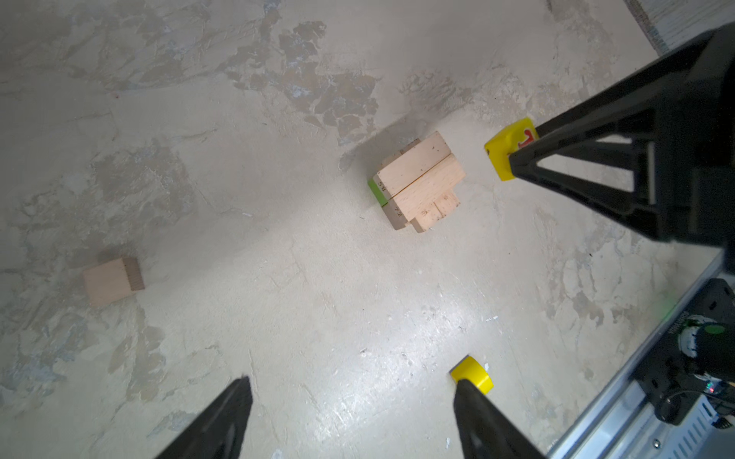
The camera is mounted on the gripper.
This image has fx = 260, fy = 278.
From the camera's view, can you rule out the yellow block near (516,134) being to the left of the tan cube near (113,279)?
Yes
If the yellow block near (516,134) shifted slightly right in the frame, would the horizontal distance between the yellow block near (516,134) and the tan cube near (113,279) shrink?
No
If a horizontal line swept up the image from its bottom edge, which would it touch first, the yellow block near (516,134) or the tan cube near (113,279)?
The tan cube
